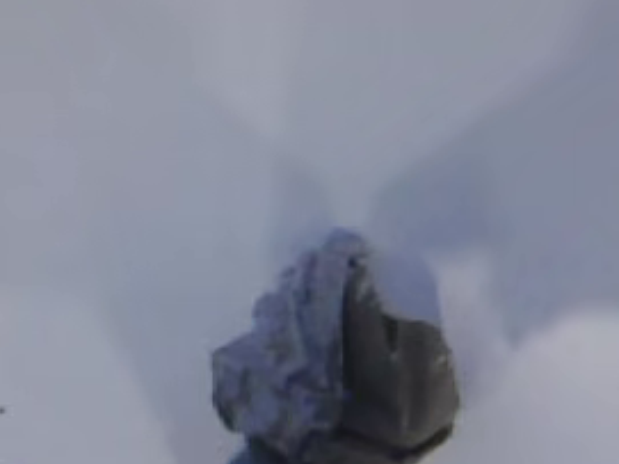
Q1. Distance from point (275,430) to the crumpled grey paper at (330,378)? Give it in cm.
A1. 1.1 centimetres.

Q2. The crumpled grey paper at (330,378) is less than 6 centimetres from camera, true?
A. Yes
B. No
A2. B. No

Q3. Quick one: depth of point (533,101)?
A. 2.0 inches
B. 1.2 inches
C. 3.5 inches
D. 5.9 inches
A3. D. 5.9 inches

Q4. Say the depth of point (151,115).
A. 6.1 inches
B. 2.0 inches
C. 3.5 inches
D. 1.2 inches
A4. A. 6.1 inches

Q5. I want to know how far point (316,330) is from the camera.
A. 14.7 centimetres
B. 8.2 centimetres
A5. A. 14.7 centimetres

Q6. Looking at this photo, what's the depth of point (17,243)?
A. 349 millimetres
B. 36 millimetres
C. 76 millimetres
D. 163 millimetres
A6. D. 163 millimetres

